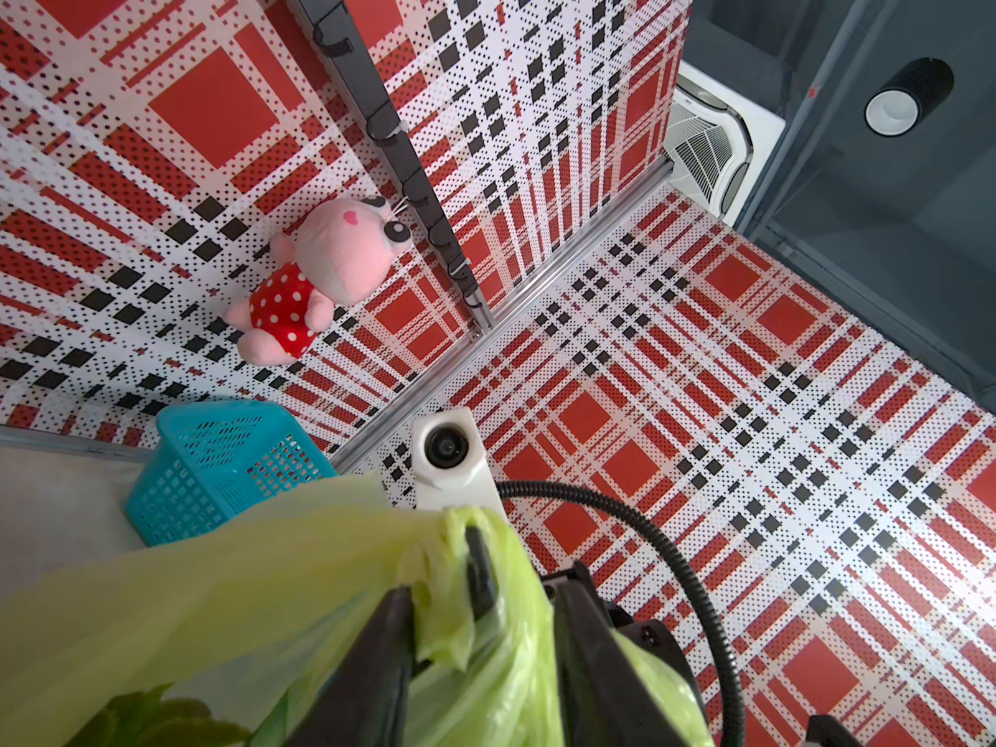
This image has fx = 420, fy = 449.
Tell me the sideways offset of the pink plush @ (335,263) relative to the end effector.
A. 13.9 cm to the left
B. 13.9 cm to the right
A.
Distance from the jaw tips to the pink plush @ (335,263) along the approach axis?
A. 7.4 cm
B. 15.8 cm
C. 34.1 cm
C.
